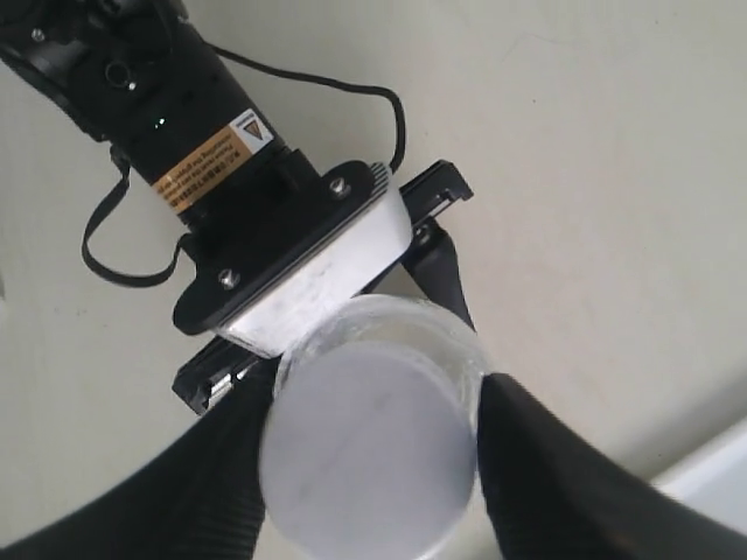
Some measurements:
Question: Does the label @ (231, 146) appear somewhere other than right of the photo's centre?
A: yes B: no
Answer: A

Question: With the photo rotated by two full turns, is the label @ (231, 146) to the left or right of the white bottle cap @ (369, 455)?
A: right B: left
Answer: B

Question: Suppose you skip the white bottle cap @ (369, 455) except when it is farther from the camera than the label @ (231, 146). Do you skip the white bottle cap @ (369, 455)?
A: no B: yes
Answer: B

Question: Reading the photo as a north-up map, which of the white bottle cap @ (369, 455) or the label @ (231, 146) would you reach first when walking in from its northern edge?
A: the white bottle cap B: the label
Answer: B

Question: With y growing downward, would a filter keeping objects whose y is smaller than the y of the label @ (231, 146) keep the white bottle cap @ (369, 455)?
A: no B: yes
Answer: A

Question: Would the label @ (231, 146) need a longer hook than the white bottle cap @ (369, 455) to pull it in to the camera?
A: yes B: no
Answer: A

